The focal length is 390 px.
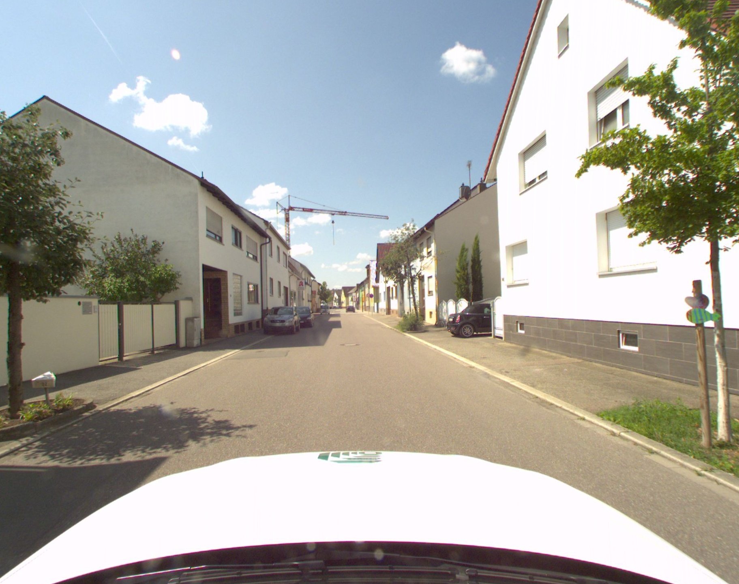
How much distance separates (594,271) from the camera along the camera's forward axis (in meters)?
9.23

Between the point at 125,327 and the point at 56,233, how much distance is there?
21.9 feet

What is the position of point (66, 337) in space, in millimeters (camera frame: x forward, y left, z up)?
(8736, 7123, -1057)

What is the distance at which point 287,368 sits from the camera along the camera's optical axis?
9.50 m

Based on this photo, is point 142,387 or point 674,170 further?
point 142,387

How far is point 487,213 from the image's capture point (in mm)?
26210

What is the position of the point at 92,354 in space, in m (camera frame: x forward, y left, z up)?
(9.58, 7.12, -1.58)

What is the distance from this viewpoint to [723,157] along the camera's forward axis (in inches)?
165

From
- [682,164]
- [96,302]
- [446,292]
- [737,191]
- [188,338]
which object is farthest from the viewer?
[446,292]

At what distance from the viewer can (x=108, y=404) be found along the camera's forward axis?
6257mm

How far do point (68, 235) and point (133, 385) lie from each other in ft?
11.0

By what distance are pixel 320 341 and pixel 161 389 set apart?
929cm

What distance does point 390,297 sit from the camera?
4802 cm

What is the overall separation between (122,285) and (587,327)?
1467 cm

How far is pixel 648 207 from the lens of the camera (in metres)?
4.64

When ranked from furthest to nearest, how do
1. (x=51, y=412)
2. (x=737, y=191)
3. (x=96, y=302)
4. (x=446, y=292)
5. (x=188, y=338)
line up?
(x=446, y=292) > (x=188, y=338) > (x=96, y=302) > (x=51, y=412) > (x=737, y=191)

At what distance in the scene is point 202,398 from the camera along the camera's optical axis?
6.45 meters

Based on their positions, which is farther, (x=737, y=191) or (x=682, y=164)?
(x=682, y=164)

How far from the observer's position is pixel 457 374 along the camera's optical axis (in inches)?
335

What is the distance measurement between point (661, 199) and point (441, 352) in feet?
27.7

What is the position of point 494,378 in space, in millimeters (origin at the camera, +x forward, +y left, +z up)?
(8260, -2545, -1764)

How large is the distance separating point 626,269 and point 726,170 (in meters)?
4.54

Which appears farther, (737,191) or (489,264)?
(489,264)
